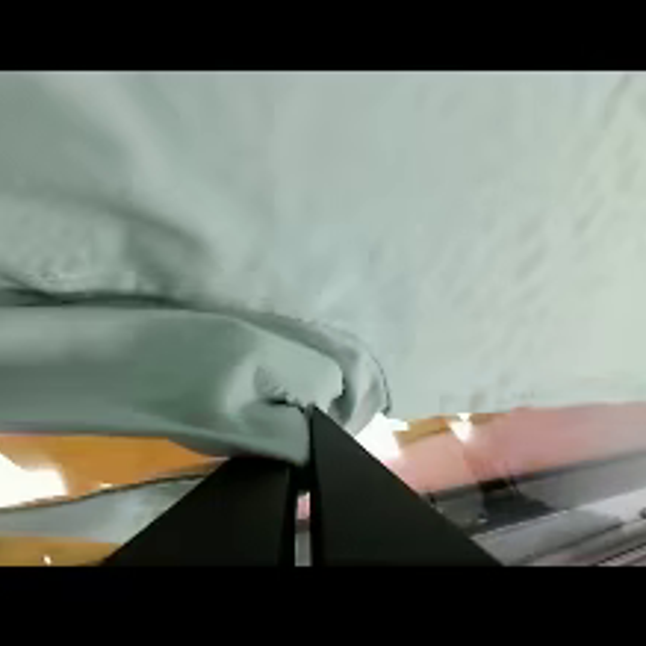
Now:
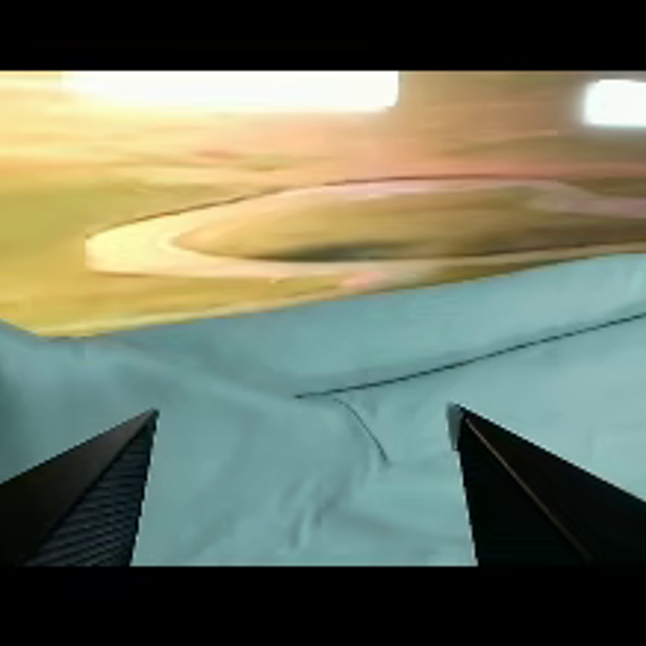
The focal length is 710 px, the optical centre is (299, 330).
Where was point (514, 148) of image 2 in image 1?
out of view
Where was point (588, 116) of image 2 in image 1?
out of view
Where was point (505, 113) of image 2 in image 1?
out of view
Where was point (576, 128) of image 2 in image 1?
out of view
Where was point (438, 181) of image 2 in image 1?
out of view
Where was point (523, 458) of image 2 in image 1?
on the gripper
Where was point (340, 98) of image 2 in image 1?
out of view
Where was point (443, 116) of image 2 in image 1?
out of view
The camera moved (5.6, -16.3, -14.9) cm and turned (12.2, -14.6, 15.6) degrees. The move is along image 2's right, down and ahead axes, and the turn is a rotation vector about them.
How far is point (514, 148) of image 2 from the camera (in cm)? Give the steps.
Match in image 1: out of view, so can't triangulate
Depth by eye ≈ 35.2 cm
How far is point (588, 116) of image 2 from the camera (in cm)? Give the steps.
Match in image 1: out of view, so can't triangulate
Depth by eye ≈ 36.5 cm
